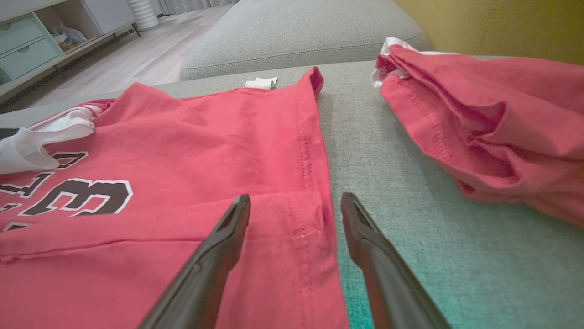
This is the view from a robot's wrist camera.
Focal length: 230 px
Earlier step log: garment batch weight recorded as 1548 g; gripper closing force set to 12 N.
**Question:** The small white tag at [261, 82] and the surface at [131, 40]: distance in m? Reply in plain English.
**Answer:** About 3.02 m, straight-line.

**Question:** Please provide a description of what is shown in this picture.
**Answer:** Red fabric with black and white lettering lies spread on a grey upholstered surface in front of two dark gripper fingers, with more bunched red fabric to the right.

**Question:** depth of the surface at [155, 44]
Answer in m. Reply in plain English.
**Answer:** It's roughly 2.01 m from the lens.

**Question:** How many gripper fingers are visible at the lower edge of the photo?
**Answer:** Two gripper fingers are visible.

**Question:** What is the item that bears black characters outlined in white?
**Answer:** It is a red garment resembling a sports jersey.

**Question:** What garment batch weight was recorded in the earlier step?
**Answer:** 1548 g

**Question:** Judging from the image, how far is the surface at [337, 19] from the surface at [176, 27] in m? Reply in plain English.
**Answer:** About 2.72 m, straight-line.

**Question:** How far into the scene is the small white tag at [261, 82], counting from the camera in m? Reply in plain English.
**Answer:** I'd estimate 0.23 m.

